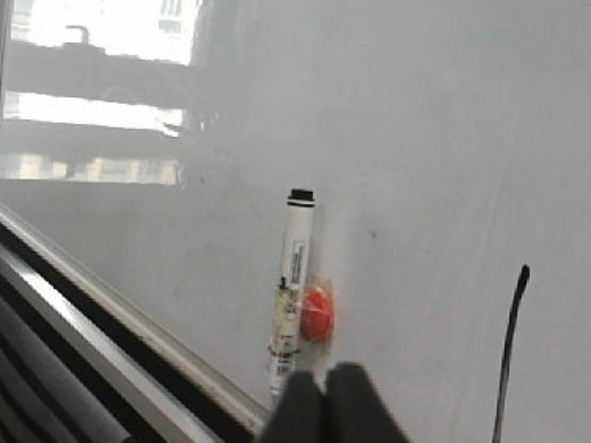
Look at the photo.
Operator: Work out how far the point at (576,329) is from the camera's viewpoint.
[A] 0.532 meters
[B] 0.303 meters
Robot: [B]
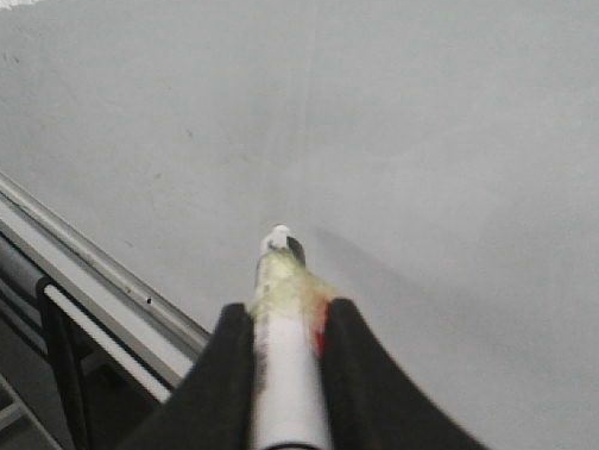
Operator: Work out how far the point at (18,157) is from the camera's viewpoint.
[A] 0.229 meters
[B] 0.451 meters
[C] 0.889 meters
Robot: [B]
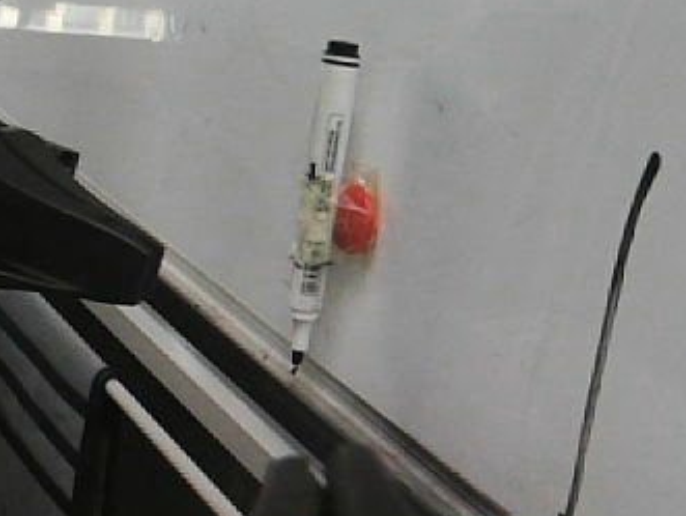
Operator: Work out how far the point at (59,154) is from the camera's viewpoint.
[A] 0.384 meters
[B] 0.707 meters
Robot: [A]
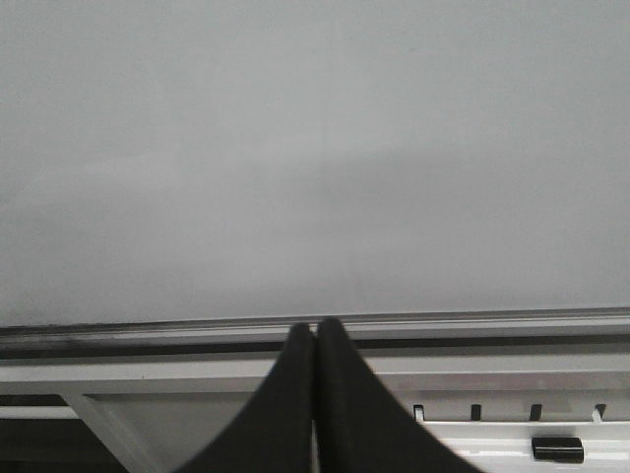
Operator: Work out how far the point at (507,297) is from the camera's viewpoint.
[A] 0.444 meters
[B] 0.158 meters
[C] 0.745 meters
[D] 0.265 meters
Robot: [D]
